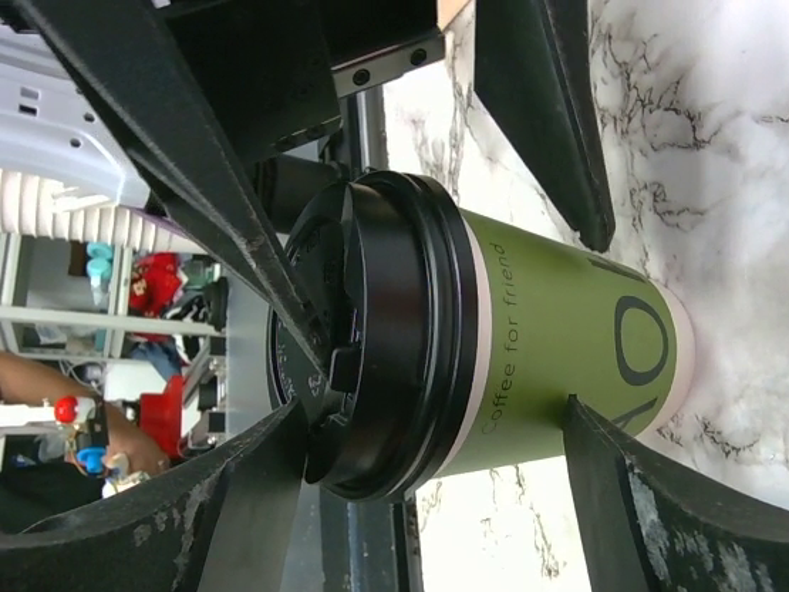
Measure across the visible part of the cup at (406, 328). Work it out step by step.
Physical span ≈ 11.7 cm
Endpoints: (268, 363), (634, 272)
Span in the image = √((634 − 268)² + (363 − 272)²) = 377 px
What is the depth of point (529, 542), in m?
0.251
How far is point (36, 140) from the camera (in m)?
0.332
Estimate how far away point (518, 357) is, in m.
0.134
